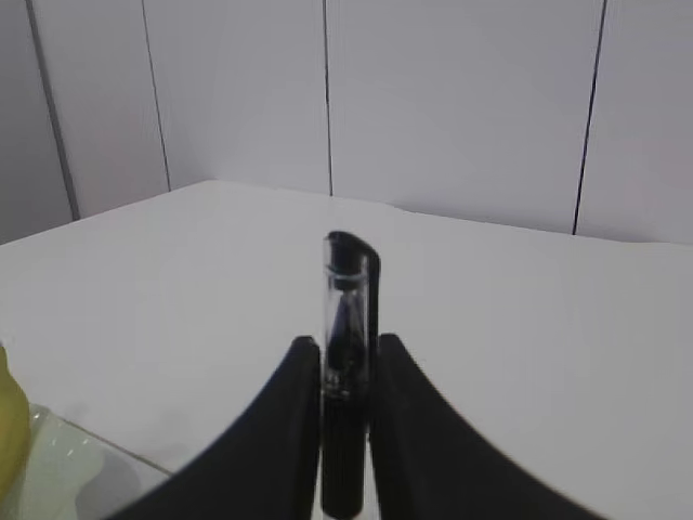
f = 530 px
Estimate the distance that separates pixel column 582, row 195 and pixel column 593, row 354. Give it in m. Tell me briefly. Around 0.33 metres, point to point.
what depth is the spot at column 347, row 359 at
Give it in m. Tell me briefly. Estimated at 0.11 metres.
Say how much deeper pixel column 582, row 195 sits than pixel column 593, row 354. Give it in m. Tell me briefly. Just about 0.27 metres.
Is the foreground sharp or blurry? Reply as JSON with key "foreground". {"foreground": "blurry"}
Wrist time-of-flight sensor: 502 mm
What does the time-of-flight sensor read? 502 mm
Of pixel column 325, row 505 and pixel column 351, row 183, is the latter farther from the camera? yep
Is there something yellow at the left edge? Yes, part of a yellow object shows at the left edge.
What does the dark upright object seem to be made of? Shiny plastic or metal
